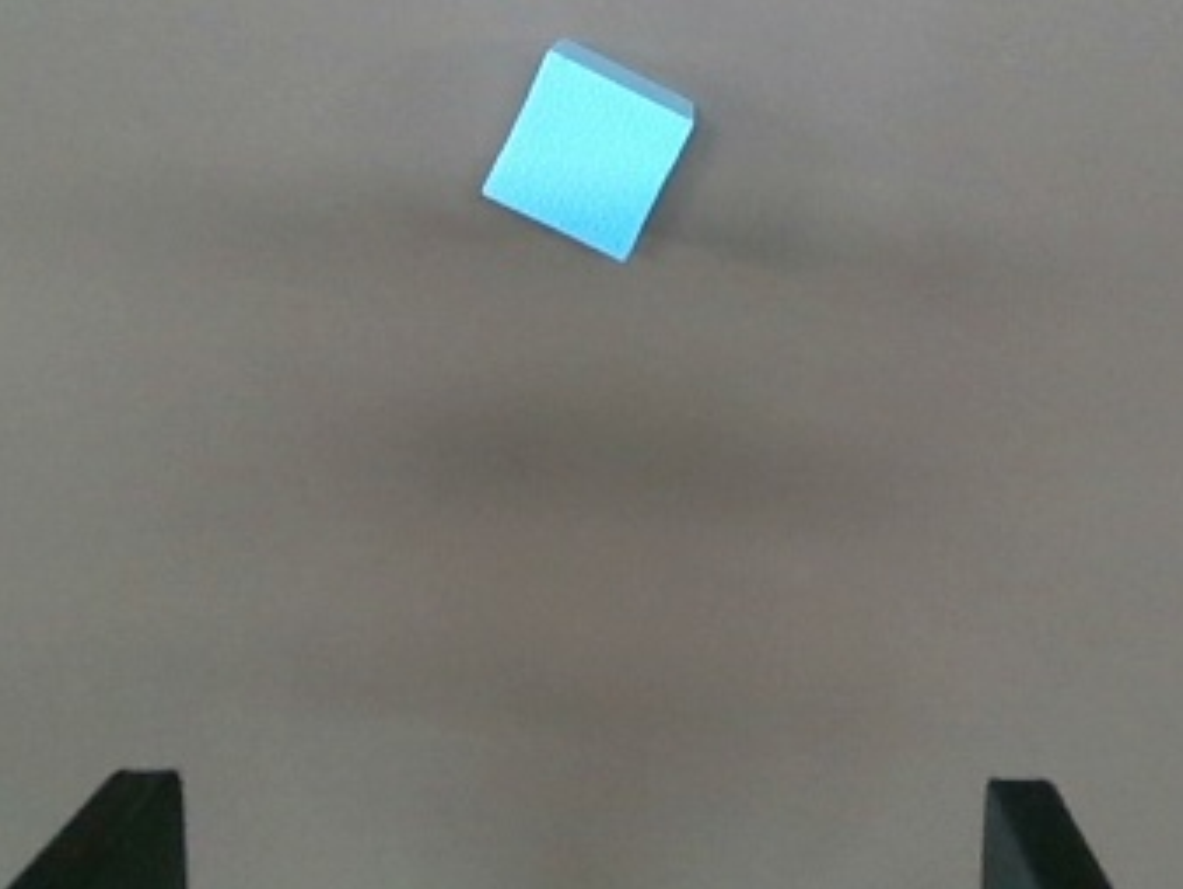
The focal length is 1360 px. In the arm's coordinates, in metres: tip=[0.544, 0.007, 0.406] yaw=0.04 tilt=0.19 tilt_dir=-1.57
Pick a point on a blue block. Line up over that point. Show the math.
Blue block: at (600, 134)
Where the gripper would land: (653, 190)
Offset right in the image ≈ -0.019 m
Offset up in the image ≈ 0.021 m
Image right, in the arm's axes = (cos(yaw), sin(yaw)) = (cos(0.04), sin(0.04)) = (0.999, 0.040)
Image up, in the arm's axes = (-sin(yaw), cos(yaw)) = (-0.040, 0.999)
Move = offset right · image right + offset up · image up = -0.019 · (0.999, 0.040) + 0.021 · (-0.040, 0.999) = (-0.020, 0.020) m
Target = tip + move = (0.544, 0.007) + (-0.020, 0.020) = (0.524, 0.027) m
Length of the move = √((-0.020)² + 0.020²) = 0.028 m
Already lined up (within 0.02 m)? 0.028 ≥ 0.02, so no
